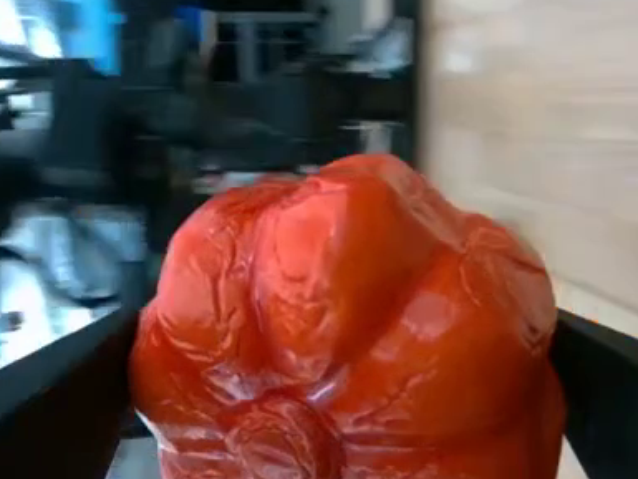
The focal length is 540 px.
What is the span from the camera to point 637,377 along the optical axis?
0.265 feet

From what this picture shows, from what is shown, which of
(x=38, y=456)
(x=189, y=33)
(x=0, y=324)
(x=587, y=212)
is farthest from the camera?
(x=0, y=324)

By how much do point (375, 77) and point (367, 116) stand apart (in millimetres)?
45

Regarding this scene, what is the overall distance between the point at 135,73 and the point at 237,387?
25.8 cm

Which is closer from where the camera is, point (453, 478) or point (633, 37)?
point (453, 478)

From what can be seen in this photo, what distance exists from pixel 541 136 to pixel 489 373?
360 mm

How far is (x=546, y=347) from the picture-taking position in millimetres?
89

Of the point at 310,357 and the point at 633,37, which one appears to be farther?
the point at 633,37

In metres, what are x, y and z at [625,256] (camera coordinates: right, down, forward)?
(0.181, 0.010, 0.330)

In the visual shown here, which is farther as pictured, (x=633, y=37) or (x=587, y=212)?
(x=587, y=212)

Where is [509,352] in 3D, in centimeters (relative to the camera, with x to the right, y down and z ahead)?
(2.8, 1.7, 8.1)

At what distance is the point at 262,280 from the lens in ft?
0.277

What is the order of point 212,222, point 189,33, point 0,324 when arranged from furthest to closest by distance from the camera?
point 0,324 > point 189,33 > point 212,222

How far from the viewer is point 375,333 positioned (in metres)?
0.082

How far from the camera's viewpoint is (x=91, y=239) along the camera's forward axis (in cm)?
28.9

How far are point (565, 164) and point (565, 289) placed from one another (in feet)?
0.282

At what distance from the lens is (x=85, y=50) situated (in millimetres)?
4285

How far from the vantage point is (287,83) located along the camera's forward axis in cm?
54.7

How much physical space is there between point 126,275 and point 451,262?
0.229m

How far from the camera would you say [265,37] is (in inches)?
162.94

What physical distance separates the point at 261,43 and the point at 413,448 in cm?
437.1

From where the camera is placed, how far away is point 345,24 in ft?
12.181

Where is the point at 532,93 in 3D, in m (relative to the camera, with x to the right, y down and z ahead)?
(0.157, -0.108, 0.406)
